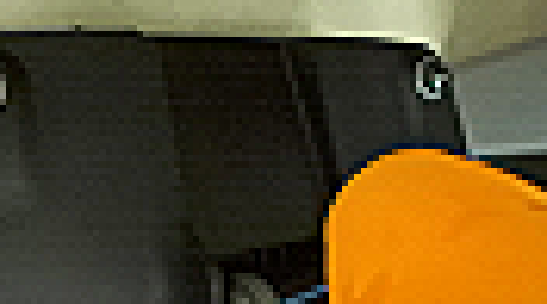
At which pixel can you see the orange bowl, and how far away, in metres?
[487,276], 0.117 metres

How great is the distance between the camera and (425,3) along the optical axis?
1.186 meters

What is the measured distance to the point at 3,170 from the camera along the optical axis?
44.9cm

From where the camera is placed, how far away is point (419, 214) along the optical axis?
0.147m

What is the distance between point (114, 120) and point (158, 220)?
3.81 inches

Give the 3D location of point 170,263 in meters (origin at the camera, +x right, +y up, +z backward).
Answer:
(-0.090, -0.098, -0.490)

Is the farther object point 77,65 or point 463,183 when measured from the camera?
point 77,65

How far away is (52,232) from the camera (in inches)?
17.96

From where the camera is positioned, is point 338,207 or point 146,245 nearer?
point 338,207

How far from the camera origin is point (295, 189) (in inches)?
24.72

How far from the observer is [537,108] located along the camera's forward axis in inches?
40.47

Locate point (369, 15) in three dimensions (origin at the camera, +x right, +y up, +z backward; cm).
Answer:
(18.6, 26.5, -109.3)

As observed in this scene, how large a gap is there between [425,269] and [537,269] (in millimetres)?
25

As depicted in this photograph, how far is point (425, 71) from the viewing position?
2.391ft

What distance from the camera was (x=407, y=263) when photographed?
0.136 m

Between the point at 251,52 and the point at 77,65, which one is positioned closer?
the point at 77,65

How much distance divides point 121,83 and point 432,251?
42.4 cm
